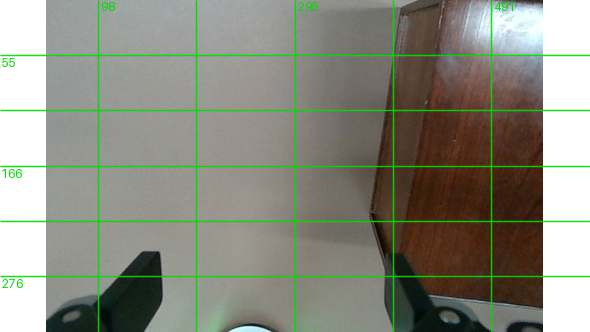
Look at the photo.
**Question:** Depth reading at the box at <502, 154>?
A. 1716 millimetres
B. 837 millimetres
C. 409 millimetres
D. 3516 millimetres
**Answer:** C.

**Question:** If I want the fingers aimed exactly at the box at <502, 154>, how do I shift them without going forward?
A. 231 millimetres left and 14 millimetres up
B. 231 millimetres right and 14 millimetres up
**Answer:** B.

